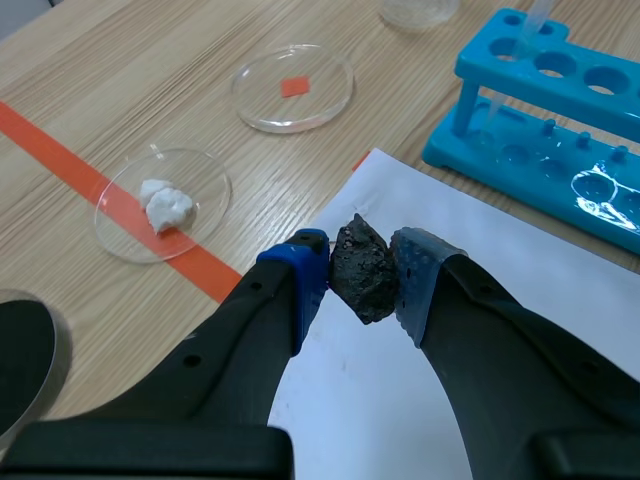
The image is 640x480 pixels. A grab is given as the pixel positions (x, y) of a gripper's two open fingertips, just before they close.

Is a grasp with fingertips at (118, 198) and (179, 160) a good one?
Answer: No

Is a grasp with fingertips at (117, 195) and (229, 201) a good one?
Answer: Yes

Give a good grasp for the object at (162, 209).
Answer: [[131, 224], [202, 184]]

